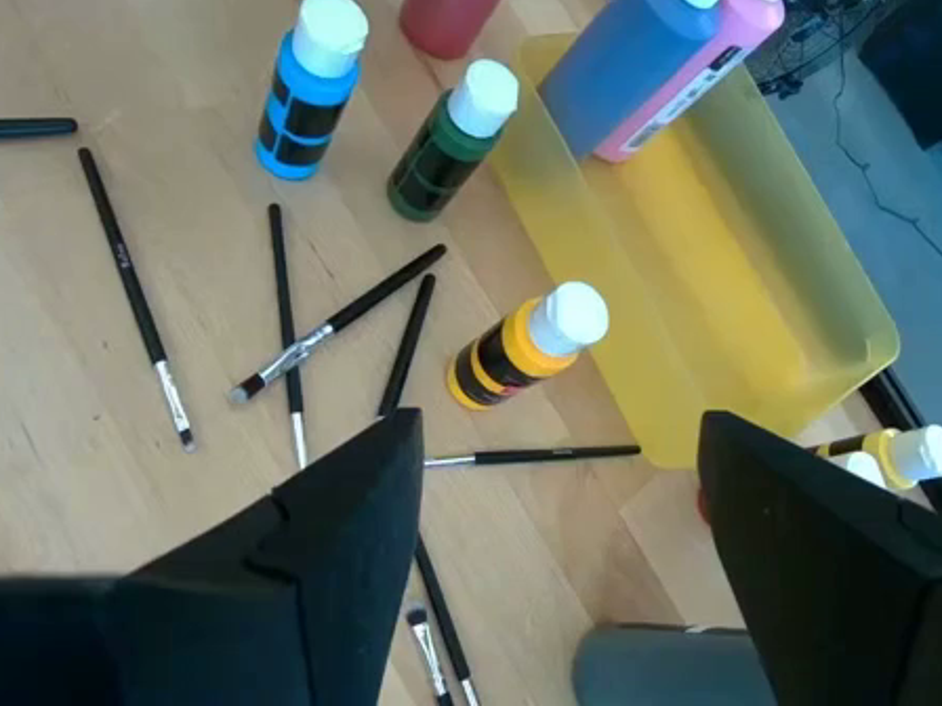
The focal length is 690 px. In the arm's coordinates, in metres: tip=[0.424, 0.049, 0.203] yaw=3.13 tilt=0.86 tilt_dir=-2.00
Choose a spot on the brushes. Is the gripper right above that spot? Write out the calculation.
Brushes: at (354, 312)
Going straight down, the gripper lands at: (311, 549)
Gap right in the picture: about 0.007 m
Gap up in the picture: about 0.108 m
Picture right, in the arm's axes = (cos(yaw), sin(yaw)) = (cos(3.13), sin(3.13)) = (-1.000, 0.012)
Picture up, in the arm's axes = (-sin(yaw), cos(yaw)) = (-0.012, -1.000)
Move = gap right * picture right + gap up * picture up = 0.007 * (-1.000, 0.012) + 0.108 * (-0.012, -1.000) = (-0.008, -0.108) m
New position = tip + move = (0.424, 0.049) + (-0.008, -0.108) = (0.416, -0.059) m
Distance to move = sqrt((-0.008)^2 + (-0.108)^2) = 0.108 m
Lined up (within 0.02 m)? 0.108 >= 0.02, so no
